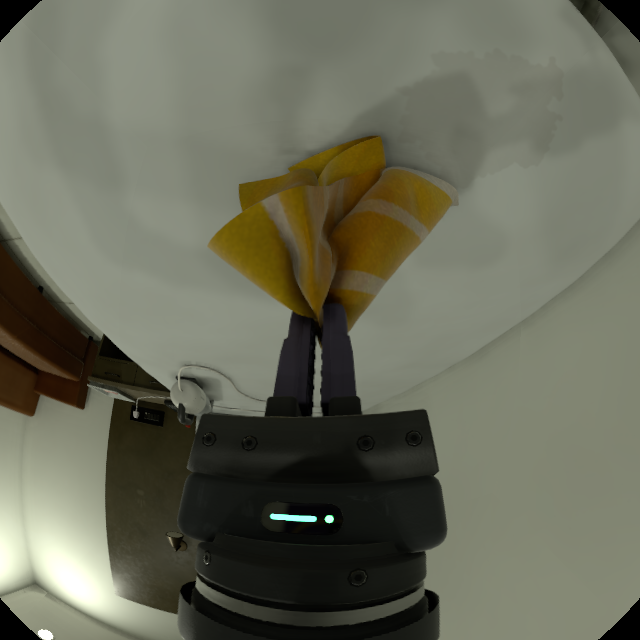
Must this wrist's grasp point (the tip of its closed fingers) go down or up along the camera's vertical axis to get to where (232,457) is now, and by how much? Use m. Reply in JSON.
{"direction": "down", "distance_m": 0.039}

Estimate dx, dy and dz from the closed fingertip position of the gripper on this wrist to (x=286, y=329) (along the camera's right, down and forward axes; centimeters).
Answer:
(-5.8, 1.8, 31.1)

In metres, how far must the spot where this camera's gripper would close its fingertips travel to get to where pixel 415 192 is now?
0.114

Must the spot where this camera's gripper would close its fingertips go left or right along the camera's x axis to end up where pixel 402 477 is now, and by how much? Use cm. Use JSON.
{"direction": "right", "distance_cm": 2.0}

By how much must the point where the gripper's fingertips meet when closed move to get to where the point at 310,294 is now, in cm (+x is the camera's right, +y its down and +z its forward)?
(-0.4, -0.9, -2.8)

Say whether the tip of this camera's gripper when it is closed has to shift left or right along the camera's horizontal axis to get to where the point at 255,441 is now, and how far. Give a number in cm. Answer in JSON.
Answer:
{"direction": "left", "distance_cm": 1.8}

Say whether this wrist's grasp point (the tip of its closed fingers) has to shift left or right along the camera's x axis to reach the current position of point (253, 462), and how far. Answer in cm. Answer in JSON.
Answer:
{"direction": "left", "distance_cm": 1.7}

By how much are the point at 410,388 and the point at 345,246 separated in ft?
2.805

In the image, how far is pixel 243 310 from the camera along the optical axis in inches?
15.16

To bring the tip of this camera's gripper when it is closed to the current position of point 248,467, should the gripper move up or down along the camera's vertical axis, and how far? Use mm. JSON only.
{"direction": "down", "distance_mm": 40}

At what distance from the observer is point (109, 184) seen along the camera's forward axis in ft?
0.549

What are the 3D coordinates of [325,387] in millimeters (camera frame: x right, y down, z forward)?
(2, 24, 88)

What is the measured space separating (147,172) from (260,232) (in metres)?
0.179

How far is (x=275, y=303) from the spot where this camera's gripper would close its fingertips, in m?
0.249

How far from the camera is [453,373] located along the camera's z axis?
0.711 meters

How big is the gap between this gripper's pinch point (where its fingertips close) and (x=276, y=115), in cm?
15.2

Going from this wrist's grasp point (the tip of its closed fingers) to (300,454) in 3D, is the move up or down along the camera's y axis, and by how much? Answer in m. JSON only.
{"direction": "down", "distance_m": 0.037}

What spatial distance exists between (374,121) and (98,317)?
1.894ft

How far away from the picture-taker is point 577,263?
25.9 cm

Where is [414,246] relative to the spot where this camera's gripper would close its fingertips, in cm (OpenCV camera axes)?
(6.5, -4.9, 3.3)
